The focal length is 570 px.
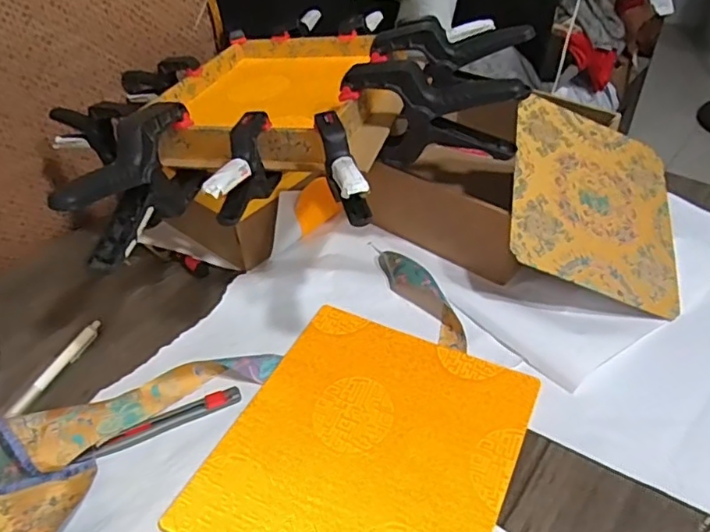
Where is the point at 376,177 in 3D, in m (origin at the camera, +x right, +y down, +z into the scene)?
(0.024, -0.099, 0.633)

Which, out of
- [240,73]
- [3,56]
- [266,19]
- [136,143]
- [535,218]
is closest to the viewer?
[136,143]

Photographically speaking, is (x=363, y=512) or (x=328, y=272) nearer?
(x=363, y=512)

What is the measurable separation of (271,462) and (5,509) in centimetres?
20.7

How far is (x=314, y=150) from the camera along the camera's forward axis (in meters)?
0.493

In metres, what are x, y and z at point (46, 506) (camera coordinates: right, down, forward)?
(-0.242, 0.188, 0.445)

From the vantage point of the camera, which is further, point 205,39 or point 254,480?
point 205,39

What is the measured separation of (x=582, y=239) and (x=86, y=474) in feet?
1.602

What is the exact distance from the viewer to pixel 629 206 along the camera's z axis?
1.963 ft

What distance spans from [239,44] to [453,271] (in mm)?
416

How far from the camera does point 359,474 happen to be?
1.483 feet

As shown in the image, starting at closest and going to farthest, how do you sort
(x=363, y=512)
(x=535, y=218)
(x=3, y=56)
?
(x=363, y=512)
(x=535, y=218)
(x=3, y=56)

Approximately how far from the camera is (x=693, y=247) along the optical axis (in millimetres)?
602

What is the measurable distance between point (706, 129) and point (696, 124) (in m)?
0.049

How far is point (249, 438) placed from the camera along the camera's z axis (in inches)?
18.95

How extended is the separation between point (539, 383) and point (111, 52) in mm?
606

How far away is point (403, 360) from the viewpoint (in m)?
0.532

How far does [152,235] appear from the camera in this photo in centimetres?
66.4

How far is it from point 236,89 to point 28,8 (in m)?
0.226

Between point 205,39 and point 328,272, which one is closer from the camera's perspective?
point 328,272

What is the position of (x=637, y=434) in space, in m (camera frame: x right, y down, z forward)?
(0.233, 0.140, 0.470)

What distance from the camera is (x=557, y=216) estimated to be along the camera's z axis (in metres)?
0.554

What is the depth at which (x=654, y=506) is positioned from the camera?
1.380ft
